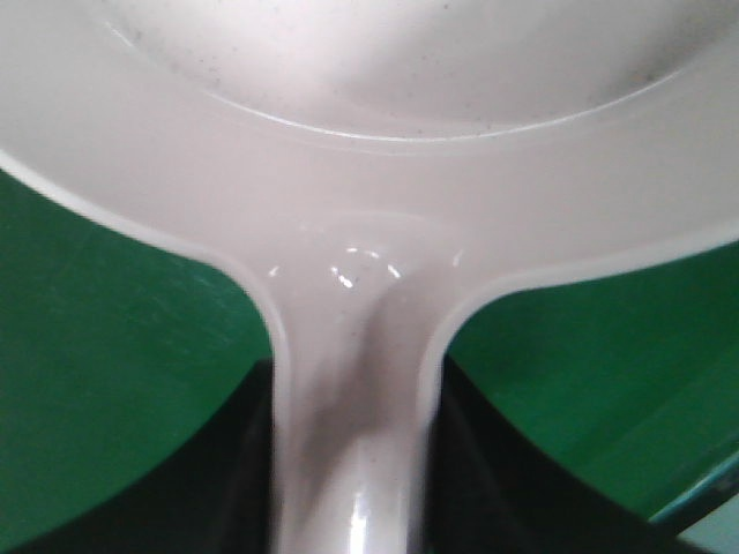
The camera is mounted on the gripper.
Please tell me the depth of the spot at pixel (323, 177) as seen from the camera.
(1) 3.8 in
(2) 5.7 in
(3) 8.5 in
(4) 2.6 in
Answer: 2
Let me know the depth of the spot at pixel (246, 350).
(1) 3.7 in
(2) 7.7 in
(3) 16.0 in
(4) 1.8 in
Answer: 2
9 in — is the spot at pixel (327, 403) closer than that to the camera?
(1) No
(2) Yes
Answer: 2
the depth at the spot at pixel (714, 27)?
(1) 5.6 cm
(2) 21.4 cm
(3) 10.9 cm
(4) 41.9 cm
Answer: 3
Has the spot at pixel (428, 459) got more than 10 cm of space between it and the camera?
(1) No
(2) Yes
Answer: 1
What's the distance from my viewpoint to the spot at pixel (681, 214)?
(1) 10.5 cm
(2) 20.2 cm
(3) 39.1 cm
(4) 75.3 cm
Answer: 1
